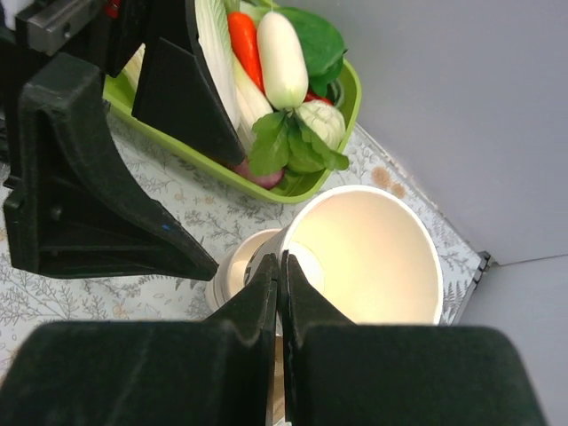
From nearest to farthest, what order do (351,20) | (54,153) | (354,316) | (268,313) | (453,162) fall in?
(268,313), (54,153), (354,316), (351,20), (453,162)

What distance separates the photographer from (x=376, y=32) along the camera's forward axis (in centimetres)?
49.9

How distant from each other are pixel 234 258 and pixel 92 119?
0.190 metres

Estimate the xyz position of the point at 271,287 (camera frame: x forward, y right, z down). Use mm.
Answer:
(104, -4, 21)

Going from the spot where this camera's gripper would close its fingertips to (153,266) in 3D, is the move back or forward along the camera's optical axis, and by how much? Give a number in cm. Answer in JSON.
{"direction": "forward", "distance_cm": 2.3}

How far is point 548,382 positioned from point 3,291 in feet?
2.188

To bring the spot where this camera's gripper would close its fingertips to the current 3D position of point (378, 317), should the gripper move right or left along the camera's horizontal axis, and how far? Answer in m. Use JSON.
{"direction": "right", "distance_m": 0.051}

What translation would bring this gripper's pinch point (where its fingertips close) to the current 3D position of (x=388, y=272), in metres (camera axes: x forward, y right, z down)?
(0.041, 0.058, 0.012)

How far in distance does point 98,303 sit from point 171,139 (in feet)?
0.693

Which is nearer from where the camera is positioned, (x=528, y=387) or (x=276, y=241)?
(x=528, y=387)

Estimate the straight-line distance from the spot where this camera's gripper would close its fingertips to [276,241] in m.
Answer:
0.015

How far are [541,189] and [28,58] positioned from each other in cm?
61.8

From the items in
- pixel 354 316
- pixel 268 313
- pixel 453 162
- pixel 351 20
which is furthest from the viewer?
pixel 453 162

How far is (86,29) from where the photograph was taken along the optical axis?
0.470 feet

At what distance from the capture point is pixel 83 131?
0.322 ft

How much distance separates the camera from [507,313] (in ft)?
1.883

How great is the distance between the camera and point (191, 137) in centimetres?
23.1

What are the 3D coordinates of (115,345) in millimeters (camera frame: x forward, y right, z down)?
(33, -16, 12)

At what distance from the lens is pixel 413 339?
33 mm

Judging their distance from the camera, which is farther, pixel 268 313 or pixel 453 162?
pixel 453 162

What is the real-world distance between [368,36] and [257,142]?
26.1 cm

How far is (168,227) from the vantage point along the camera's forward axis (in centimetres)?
14.8

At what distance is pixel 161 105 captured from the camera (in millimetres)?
214

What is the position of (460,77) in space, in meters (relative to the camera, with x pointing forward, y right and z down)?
(0.474, 0.241, -0.191)

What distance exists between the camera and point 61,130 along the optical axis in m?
0.090

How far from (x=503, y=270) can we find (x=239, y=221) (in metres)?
0.516

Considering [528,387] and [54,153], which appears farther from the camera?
[54,153]
